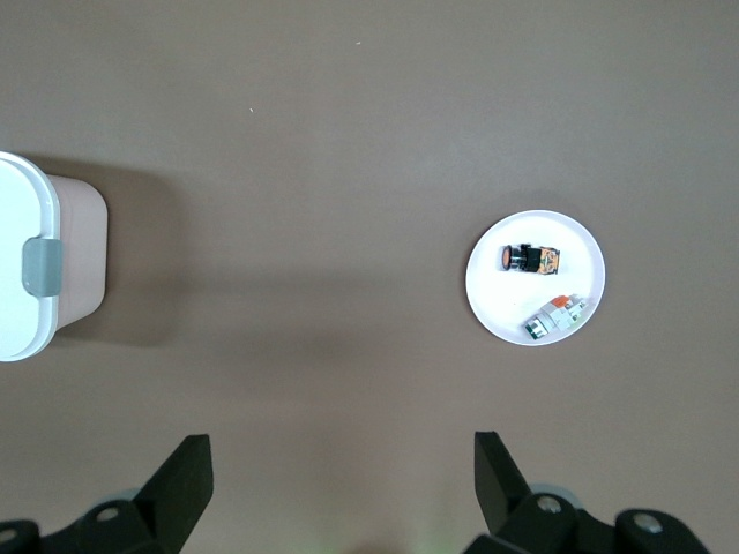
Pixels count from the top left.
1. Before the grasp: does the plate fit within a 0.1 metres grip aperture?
no
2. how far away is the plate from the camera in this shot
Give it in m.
0.618 metres
